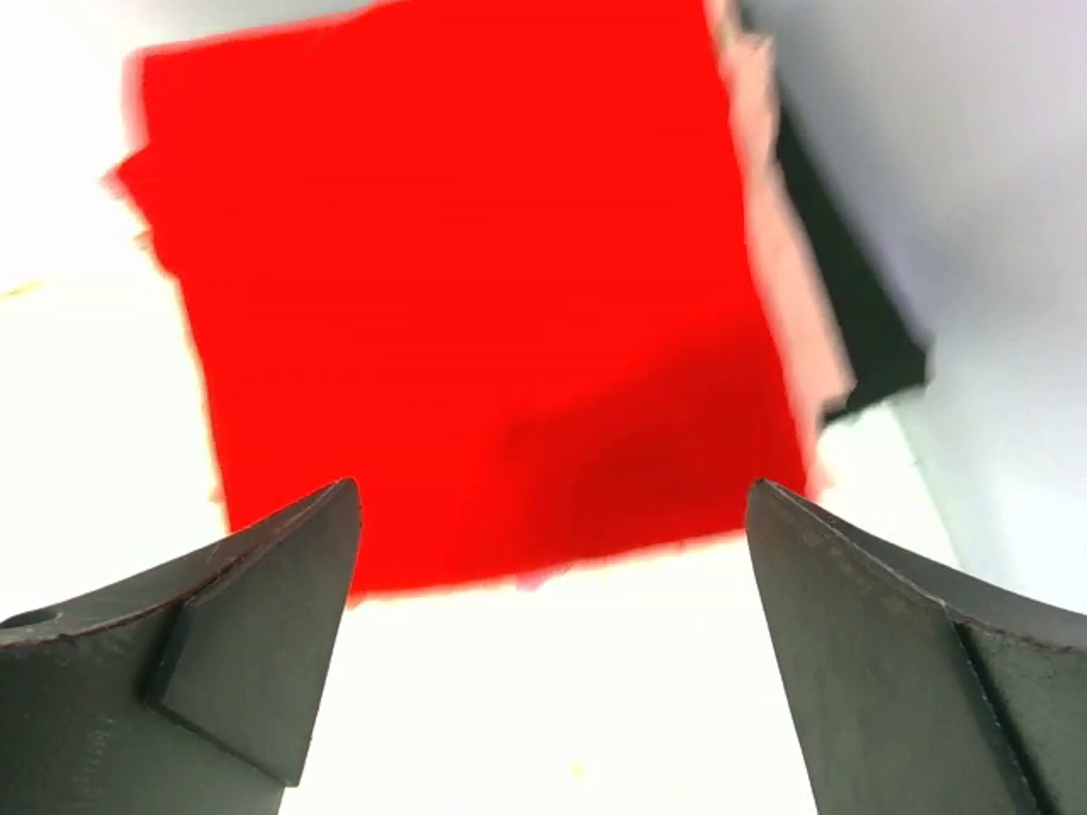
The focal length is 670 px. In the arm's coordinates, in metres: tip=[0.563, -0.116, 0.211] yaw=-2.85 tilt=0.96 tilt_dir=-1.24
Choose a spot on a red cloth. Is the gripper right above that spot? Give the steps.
Red cloth: at (447, 221)
Spot straight below the gripper: (566, 488)
Gap right in the picture ≈ -0.043 m
Gap up in the picture ≈ 0.096 m
Picture right, in the arm's axes = (cos(yaw), sin(yaw)) = (cos(-2.85), sin(-2.85)) = (-0.958, -0.287)
Picture up, in the arm's axes = (-sin(yaw), cos(yaw)) = (0.287, -0.958)
Move = gap right × picture right + gap up × picture up = -0.043 × (-0.958, -0.287) + 0.096 × (0.287, -0.958) = (0.069, -0.080) m
Target = tip + move = (0.563, -0.116) + (0.069, -0.080) = (0.632, -0.196) m
Distance to move = √(0.069² + (-0.080)²) = 0.106 m
Lined up (within 0.02 m)? 0.106 ≥ 0.02, so no
